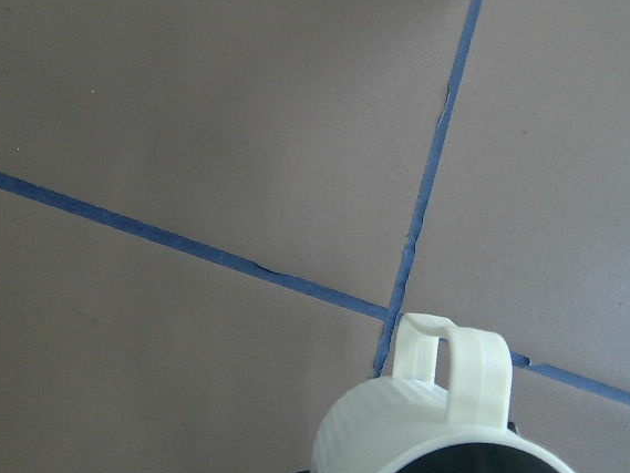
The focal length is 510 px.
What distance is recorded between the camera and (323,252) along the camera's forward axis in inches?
14.95

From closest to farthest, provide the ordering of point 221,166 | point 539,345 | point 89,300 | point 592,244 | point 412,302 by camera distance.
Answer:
point 89,300
point 221,166
point 412,302
point 539,345
point 592,244

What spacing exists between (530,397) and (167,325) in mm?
288

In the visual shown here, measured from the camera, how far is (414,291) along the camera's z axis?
396 mm

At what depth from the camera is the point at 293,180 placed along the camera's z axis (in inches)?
15.00

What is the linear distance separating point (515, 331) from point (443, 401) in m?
0.261

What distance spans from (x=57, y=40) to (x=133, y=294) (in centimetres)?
18.0

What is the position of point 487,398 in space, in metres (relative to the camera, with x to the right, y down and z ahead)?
(0.055, 0.052, 0.165)

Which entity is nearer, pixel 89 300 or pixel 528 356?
pixel 89 300

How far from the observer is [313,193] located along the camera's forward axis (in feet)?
1.259

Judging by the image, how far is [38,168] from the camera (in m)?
0.334

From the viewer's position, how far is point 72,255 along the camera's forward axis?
0.332 metres

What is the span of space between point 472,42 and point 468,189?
127mm

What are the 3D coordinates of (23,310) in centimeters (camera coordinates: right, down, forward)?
(-18.4, 4.7, 32.0)

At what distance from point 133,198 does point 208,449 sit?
0.176 metres

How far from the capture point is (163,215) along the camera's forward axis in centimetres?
35.2

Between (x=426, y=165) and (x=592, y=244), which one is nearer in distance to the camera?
(x=426, y=165)

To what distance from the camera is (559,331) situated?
42.7 cm

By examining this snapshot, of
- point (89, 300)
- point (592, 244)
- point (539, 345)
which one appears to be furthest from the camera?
point (592, 244)

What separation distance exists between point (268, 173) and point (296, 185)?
2.2cm

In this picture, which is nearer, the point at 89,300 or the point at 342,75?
the point at 89,300

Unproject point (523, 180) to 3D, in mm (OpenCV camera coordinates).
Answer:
(174, -47, 437)

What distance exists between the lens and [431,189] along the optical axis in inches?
16.19
